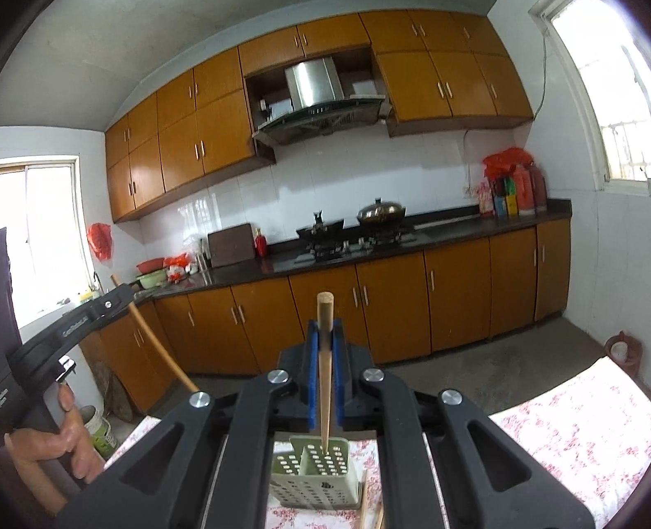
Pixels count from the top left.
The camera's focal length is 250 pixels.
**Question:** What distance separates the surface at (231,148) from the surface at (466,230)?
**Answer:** 61.4 inches

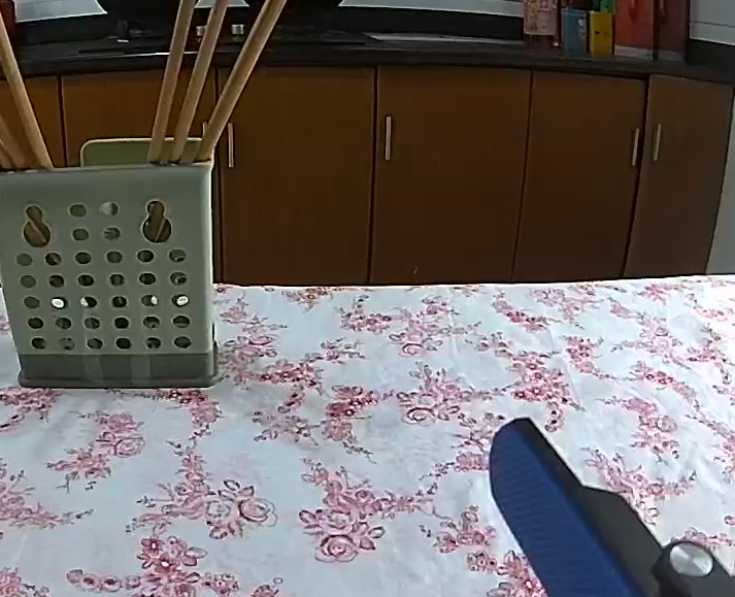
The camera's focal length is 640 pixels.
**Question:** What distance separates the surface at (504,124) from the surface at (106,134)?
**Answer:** 38.9 inches

